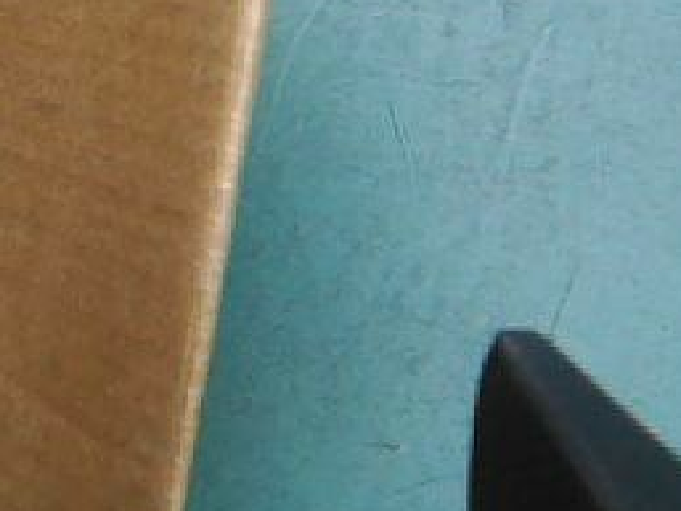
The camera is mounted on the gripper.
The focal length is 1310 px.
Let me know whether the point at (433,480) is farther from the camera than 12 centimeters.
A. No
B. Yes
B. Yes
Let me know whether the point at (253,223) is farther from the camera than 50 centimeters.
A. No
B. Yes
A. No
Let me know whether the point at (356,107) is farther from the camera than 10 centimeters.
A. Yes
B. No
A. Yes
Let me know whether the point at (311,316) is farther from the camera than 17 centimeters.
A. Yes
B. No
A. Yes
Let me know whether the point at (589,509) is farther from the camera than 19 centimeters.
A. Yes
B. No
B. No
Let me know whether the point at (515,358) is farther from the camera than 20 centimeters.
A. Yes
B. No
B. No
